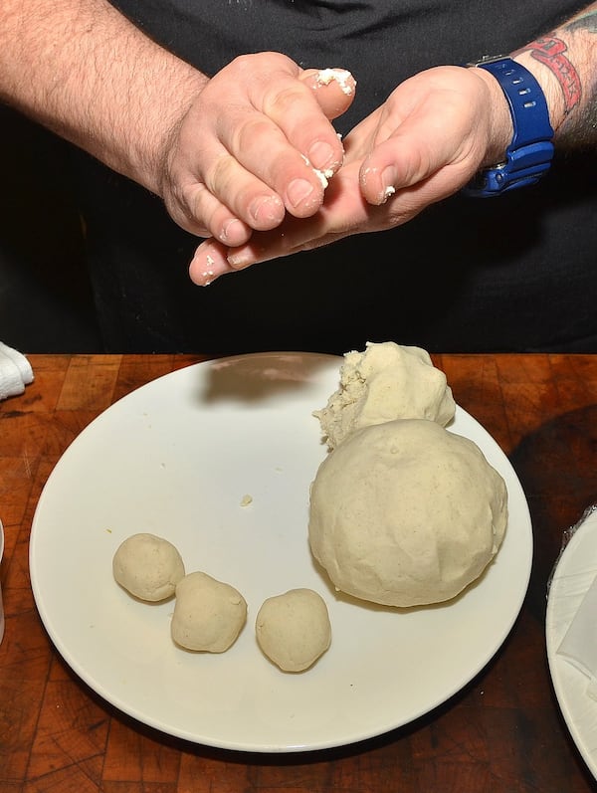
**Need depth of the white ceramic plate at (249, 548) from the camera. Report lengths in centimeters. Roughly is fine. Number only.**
61

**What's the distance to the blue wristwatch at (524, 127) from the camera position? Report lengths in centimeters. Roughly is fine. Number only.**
66

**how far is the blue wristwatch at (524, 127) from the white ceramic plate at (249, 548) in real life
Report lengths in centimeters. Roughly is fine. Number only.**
28

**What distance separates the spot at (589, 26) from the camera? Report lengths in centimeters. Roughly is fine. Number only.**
69

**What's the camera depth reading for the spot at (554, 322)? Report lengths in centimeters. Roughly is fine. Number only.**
82

